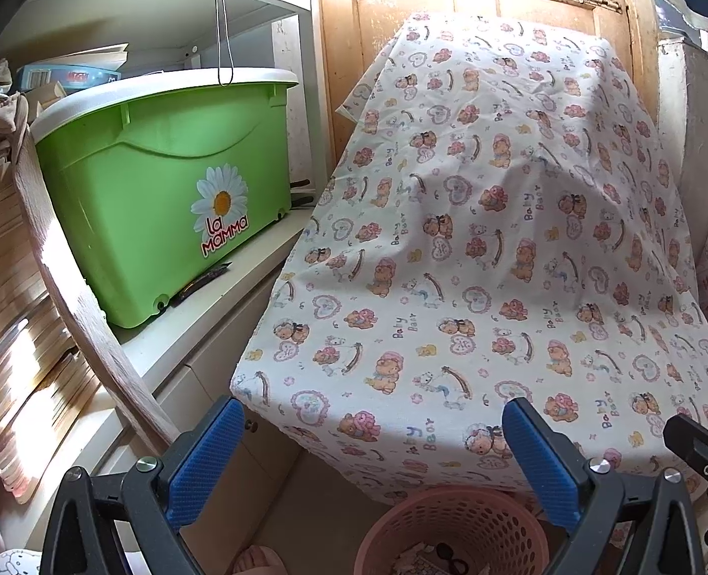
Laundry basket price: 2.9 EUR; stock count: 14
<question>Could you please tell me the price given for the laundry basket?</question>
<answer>2.9 EUR</answer>
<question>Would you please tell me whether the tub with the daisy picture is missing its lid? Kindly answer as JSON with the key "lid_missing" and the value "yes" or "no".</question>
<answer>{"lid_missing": "no"}</answer>
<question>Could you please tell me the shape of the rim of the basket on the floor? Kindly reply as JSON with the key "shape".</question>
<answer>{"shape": "round"}</answer>
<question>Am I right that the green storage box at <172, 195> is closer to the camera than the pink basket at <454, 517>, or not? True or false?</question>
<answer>True</answer>
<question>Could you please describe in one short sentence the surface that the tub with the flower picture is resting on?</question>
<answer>The tub is resting on a white shelf-like surface.</answer>
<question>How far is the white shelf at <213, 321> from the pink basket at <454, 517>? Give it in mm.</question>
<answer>Approximately 450 mm</answer>
